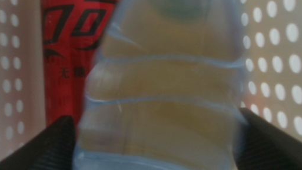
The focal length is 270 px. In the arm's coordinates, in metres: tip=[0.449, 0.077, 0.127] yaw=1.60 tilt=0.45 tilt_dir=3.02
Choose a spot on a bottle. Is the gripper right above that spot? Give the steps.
Bottle: at (159, 93)
Spot straight below the gripper: (148, 119)
Error right in the image ≈ 0.009 m
Error up in the image ≈ 0.015 m
Image right, in the arm's axes = (cos(yaw), sin(yaw)) = (cos(1.60), sin(1.60)) = (-0.029, 1.000)
Image up, in the arm's axes = (-sin(yaw), cos(yaw)) = (-1.000, -0.029)
Move = error right × image right + error up × image up = 0.009 × (-0.029, 1.000) + 0.015 × (-1.000, -0.029) = (-0.015, 0.009) m
Target = tip + move = (0.449, 0.077) + (-0.015, 0.009) = (0.434, 0.086) m
Distance to move = √((-0.015)² + 0.009²) = 0.017 m
Lined up (within 0.02 m)? 0.017 < 0.02, so yes
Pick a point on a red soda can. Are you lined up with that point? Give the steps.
Red soda can: at (76, 34)
Spot straight below the gripper: (148, 119)
Error right in the image ≈ -0.048 m
Error up in the image ≈ 0.058 m
Image right, in the arm's axes = (cos(yaw), sin(yaw)) = (cos(1.60), sin(1.60)) = (-0.029, 1.000)
Image up, in the arm's axes = (-sin(yaw), cos(yaw)) = (-1.000, -0.029)
Move = error right × image right + error up × image up = -0.048 × (-0.029, 1.000) + 0.058 × (-1.000, -0.029) = (-0.057, -0.050) m
Target = tip + move = (0.449, 0.077) + (-0.057, -0.050) = (0.392, 0.027) m
Distance to move = √((-0.057)² + (-0.050)²) = 0.076 m
Lined up (within 0.02 m)? 0.076 ≥ 0.02, so no
